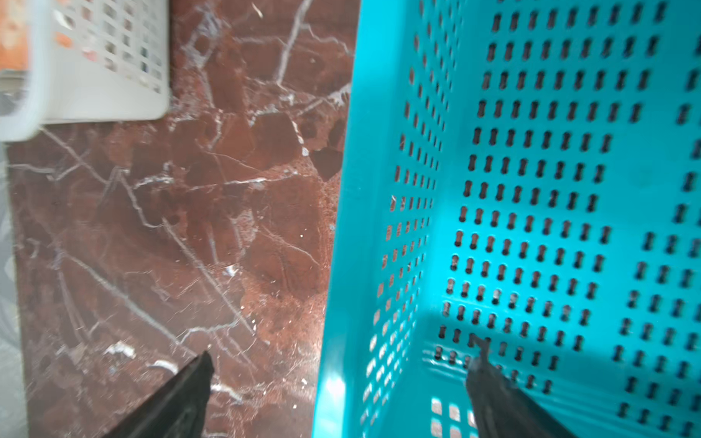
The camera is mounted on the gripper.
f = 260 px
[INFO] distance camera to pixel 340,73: 19 centimetres
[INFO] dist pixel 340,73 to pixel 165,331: 29 centimetres
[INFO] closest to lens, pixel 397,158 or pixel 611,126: pixel 397,158
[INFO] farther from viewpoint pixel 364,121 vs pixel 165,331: pixel 165,331
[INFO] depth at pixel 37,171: 30 centimetres
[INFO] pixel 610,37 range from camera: 15 centimetres
